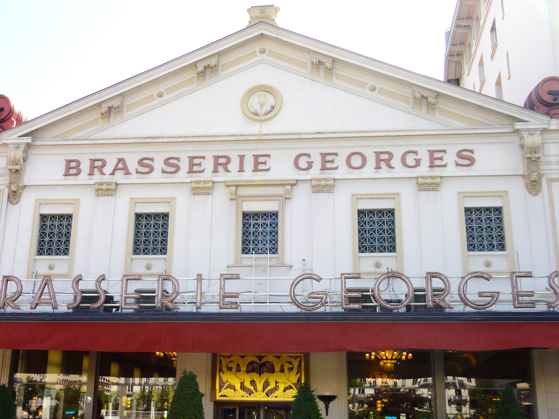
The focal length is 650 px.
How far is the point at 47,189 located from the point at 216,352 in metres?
8.42

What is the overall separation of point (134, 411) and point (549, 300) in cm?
1152

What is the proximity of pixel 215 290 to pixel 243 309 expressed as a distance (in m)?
0.96

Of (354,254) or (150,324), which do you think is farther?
(354,254)

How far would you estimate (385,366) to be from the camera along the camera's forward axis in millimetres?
17915

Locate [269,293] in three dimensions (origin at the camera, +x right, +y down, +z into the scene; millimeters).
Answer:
(-287, 2292, 17896)

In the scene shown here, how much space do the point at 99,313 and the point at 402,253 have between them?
8.63 metres

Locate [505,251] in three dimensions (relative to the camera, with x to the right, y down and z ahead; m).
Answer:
(6.37, 1.19, 18.73)

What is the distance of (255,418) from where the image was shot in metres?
17.8

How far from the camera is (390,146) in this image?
19986 mm

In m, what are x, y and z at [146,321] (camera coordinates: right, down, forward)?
(-3.27, 2.76, 15.95)

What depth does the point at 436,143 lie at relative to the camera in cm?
1991

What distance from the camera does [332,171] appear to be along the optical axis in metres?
19.8

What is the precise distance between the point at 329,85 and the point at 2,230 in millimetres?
11056

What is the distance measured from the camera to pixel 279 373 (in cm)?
1794

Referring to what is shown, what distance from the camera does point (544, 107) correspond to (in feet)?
64.9

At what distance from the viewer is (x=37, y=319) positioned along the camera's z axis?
52.9ft

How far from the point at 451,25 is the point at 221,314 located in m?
23.0

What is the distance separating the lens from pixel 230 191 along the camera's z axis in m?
19.7

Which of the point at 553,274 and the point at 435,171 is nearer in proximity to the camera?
the point at 553,274
